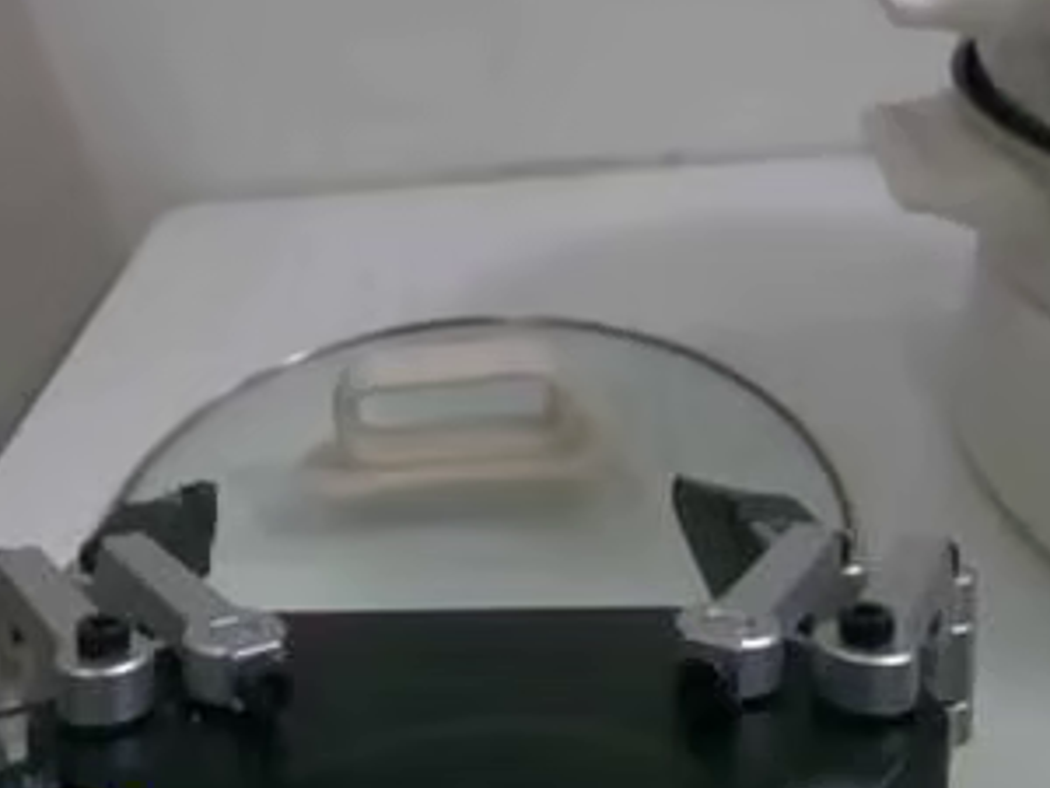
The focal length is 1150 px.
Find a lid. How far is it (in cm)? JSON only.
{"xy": [442, 464], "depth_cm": 42.0}
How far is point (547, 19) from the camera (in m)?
0.702
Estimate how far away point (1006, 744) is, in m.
0.320
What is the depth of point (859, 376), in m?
0.492
